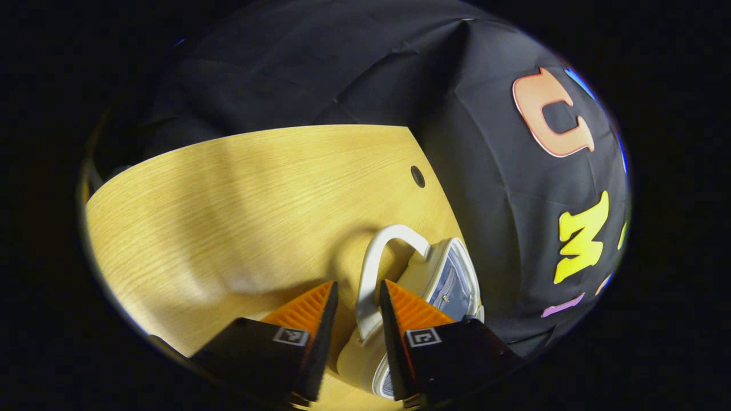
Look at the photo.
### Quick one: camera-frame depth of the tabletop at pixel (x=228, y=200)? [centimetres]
10.1 centimetres.

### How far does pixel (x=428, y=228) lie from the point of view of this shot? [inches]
12.6 inches.

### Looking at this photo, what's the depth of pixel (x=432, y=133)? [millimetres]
420 millimetres.

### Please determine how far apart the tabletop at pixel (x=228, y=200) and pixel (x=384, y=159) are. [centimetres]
22.9 centimetres.

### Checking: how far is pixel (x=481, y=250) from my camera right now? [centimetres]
48.2 centimetres.

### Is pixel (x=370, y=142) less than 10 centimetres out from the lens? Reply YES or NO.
NO.

